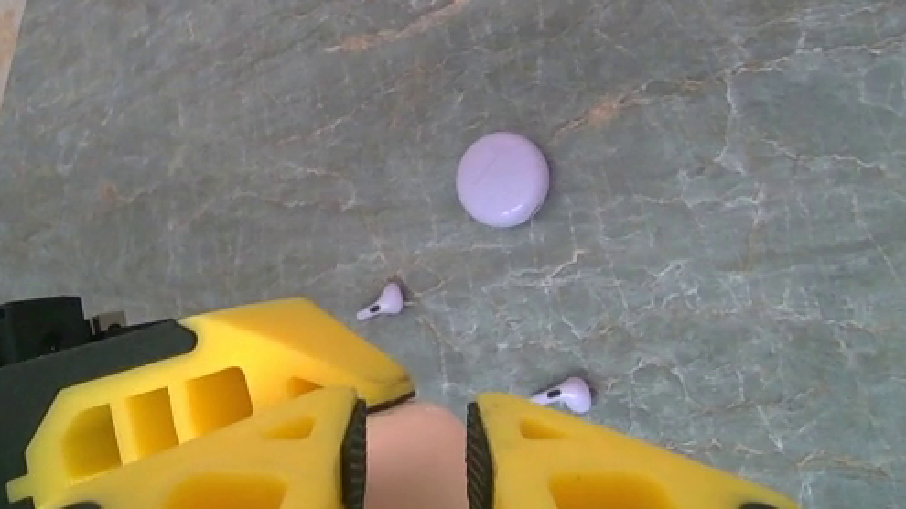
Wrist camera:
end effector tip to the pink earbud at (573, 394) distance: 264 mm
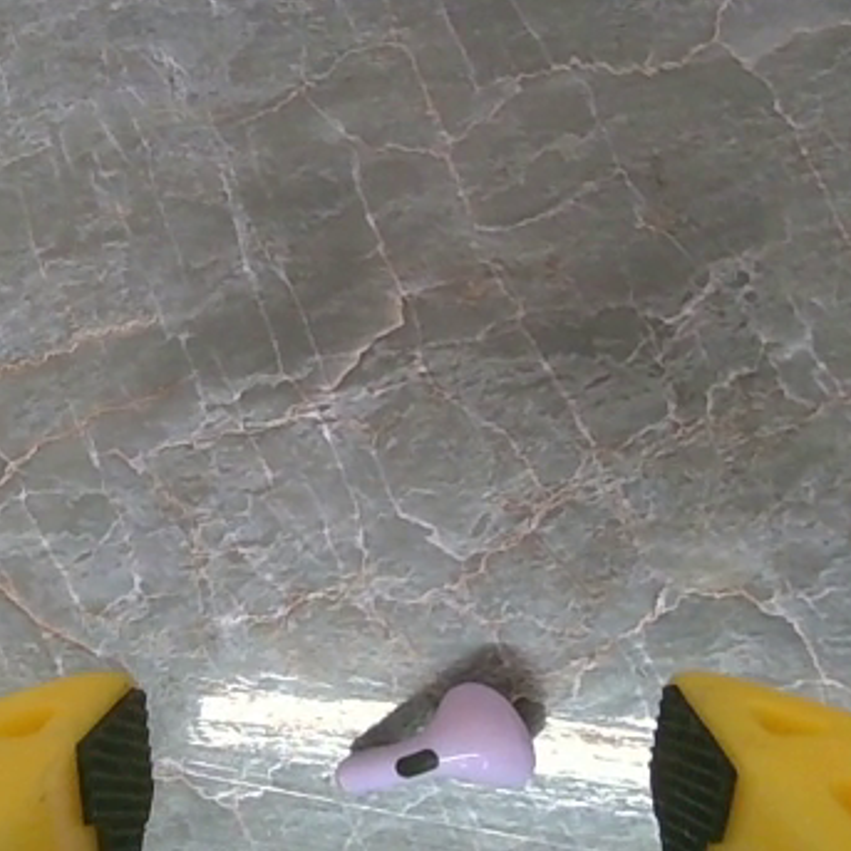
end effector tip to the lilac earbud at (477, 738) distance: 52 mm
